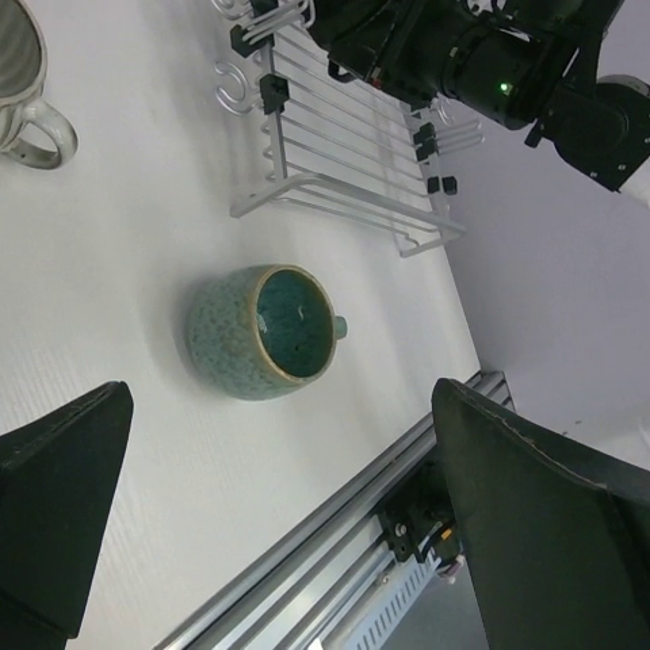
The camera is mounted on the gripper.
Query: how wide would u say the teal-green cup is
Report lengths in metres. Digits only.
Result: 0.118
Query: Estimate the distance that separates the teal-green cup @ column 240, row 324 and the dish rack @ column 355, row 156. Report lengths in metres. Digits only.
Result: 0.378
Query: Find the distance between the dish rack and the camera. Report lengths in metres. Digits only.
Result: 0.661
